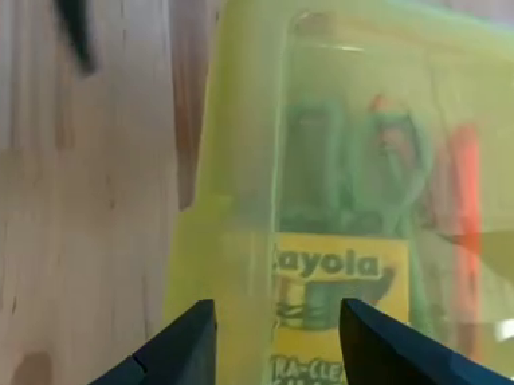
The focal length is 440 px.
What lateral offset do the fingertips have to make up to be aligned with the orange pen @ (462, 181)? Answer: Right 10.0 cm.
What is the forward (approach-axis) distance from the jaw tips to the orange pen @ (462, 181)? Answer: 11.9 cm.
